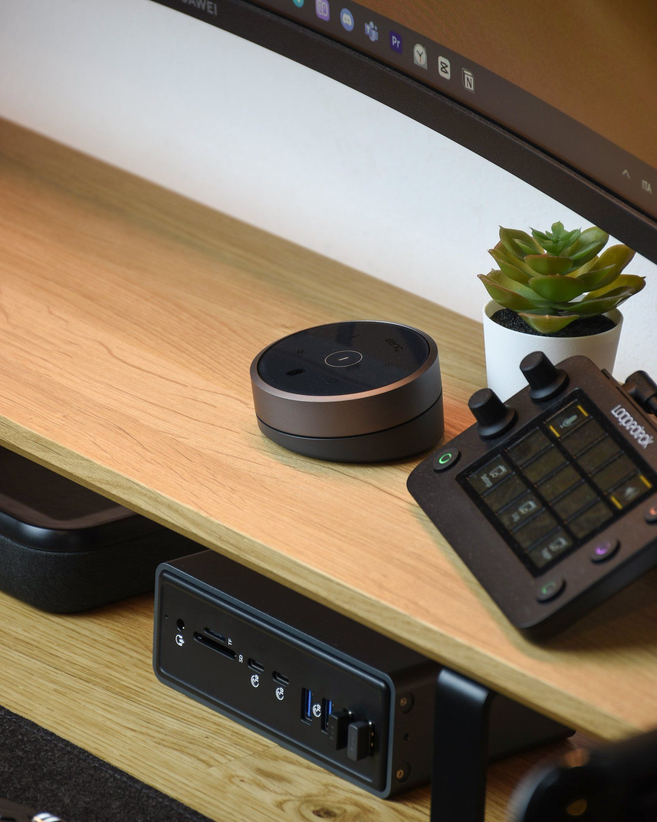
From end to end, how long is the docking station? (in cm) 20.5
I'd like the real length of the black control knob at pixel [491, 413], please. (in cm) 2.2
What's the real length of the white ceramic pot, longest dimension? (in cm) 6.5
